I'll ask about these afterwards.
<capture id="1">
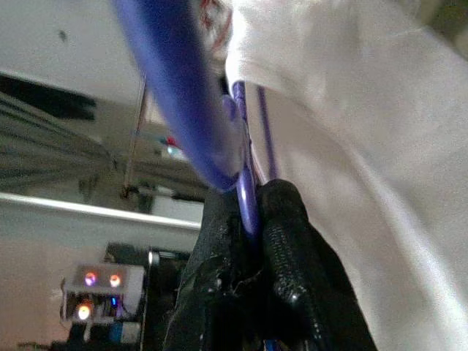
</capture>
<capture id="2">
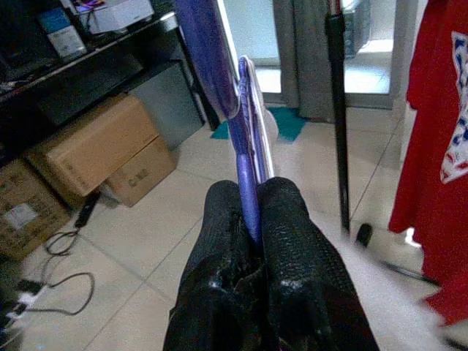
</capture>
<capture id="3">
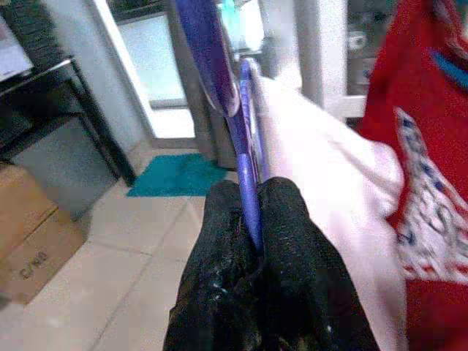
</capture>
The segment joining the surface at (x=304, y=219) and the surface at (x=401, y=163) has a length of 31 cm.
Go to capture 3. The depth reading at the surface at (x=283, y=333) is 6 cm.
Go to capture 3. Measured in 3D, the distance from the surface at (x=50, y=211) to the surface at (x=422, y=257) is 126 cm.
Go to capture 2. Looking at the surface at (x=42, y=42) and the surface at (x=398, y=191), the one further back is the surface at (x=42, y=42).
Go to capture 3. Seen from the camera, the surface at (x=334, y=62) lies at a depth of 76 cm.
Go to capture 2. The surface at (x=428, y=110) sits 50 cm from the camera.
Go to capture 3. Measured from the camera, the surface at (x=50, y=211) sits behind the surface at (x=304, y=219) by 111 cm.
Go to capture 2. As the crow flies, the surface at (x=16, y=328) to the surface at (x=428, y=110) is 143 cm.
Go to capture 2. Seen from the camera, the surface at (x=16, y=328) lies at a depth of 108 cm.
